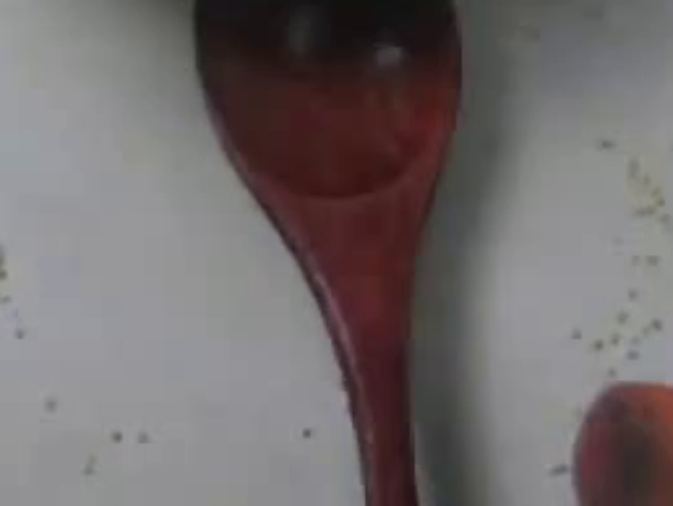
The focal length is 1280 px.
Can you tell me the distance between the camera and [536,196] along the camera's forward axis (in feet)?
0.658

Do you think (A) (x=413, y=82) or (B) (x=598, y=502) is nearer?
(B) (x=598, y=502)

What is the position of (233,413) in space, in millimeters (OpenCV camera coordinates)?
(-16, 24, 197)

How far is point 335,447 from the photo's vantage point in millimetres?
195

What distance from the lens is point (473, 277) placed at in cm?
19.9

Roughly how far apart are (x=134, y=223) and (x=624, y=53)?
82 millimetres

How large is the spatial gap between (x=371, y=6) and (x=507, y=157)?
0.032 meters

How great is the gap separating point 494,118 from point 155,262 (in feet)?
0.191

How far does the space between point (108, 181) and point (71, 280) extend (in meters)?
0.017

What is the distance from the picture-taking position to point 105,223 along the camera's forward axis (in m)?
0.204

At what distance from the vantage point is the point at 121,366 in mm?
200

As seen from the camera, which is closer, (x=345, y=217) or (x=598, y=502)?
(x=598, y=502)

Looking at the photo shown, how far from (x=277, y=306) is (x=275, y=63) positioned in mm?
38

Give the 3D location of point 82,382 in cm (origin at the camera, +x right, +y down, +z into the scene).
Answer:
(-3.9, 2.0, 20.0)

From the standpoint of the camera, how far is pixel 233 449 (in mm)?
196

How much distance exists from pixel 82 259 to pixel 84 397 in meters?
0.022

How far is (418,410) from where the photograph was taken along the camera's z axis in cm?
19.6

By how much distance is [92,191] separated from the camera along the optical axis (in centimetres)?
20.5

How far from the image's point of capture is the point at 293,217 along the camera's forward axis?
194 mm

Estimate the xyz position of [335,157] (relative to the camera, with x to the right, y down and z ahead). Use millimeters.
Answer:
(0, -15, 195)

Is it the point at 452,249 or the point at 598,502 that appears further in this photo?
the point at 452,249
